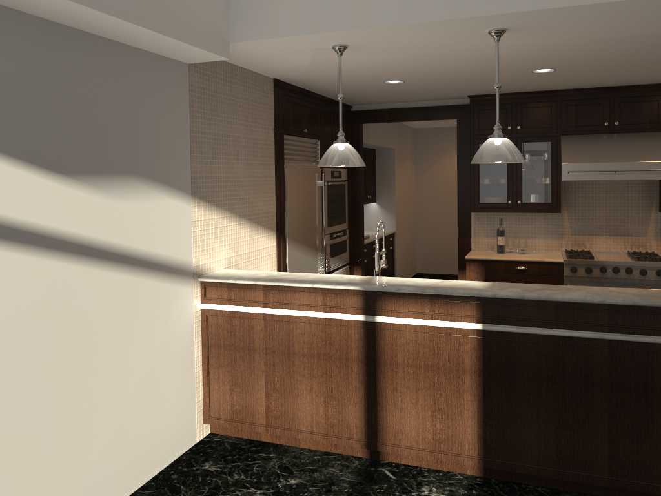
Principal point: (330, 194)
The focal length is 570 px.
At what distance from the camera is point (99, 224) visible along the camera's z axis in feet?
9.66

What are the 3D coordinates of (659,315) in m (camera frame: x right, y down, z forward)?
(1.66, 0.61, 2.88)

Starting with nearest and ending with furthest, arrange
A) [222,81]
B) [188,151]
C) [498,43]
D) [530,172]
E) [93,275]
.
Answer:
[93,275], [498,43], [188,151], [222,81], [530,172]

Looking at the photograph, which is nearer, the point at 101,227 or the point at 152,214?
the point at 101,227

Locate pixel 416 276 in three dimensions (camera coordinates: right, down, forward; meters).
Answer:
(1.50, 1.43, 9.92)

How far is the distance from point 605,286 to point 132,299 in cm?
434

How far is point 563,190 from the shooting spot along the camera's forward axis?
608 cm

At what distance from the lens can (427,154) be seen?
10103 millimetres

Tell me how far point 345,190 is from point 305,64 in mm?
2549

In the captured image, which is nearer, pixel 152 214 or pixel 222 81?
pixel 152 214

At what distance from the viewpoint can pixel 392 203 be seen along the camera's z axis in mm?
8767

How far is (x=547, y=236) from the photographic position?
242 inches

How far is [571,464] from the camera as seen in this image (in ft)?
10.0

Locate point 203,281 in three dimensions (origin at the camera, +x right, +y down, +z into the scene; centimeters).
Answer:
(-85, 58, 380)

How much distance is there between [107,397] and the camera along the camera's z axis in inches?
118

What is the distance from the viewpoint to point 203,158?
3851mm

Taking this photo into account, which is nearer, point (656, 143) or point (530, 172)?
point (656, 143)

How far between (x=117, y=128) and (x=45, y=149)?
1.65ft

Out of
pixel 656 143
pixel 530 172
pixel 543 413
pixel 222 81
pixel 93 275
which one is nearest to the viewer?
pixel 93 275

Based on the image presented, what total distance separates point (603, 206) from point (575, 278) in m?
0.97

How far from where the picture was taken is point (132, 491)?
10.4 ft

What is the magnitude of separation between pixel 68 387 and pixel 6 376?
374 mm

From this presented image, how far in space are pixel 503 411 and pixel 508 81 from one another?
3093mm
